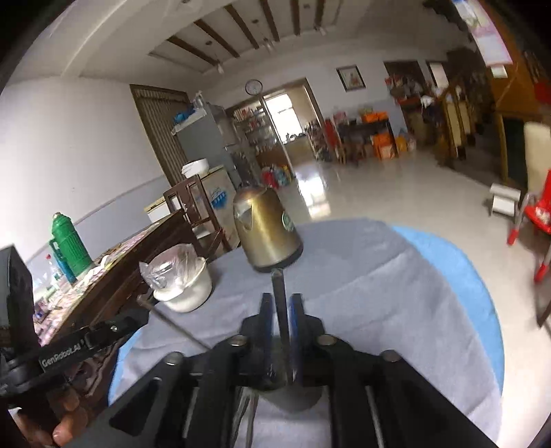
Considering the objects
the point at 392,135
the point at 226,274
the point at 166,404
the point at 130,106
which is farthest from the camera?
the point at 392,135

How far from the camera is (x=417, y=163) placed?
2606 mm

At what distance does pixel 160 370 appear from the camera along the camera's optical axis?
0.196ft

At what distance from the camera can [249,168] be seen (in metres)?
3.38

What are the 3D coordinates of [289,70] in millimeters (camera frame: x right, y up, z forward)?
(224, 3561, 3285)

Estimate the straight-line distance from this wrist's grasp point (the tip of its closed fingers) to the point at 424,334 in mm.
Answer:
268

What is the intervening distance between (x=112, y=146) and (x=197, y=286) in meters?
2.04

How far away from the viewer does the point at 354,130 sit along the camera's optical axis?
3440mm

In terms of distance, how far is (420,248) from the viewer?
1.280 ft

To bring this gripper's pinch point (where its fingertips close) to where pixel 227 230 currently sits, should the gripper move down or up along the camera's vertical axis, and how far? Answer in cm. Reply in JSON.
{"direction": "up", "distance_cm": 16.6}

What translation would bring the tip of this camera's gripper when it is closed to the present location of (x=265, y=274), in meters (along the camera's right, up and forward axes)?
(-0.037, -0.048, 0.442)

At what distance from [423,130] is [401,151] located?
76.0 cm

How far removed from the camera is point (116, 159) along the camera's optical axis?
59.43 inches

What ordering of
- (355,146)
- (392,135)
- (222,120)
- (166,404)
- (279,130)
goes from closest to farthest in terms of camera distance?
(166,404) < (222,120) < (392,135) < (355,146) < (279,130)

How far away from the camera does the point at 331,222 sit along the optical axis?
0.67 meters

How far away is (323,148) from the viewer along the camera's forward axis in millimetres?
4405

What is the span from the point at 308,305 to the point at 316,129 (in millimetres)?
4703

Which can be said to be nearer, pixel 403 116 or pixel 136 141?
pixel 136 141

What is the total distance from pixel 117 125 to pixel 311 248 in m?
2.42

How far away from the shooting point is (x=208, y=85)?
3.29 meters

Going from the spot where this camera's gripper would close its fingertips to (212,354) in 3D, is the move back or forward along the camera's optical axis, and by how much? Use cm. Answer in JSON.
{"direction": "back", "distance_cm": 5.7}

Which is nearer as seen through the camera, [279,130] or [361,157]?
[361,157]

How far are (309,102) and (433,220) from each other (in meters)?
3.83

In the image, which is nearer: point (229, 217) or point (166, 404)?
point (166, 404)

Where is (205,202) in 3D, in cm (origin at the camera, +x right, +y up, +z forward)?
(-56.6, 31.1, 153.6)

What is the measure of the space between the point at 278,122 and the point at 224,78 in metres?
1.62

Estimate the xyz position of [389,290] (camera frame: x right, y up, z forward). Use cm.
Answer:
(20.6, -8.8, 35.0)
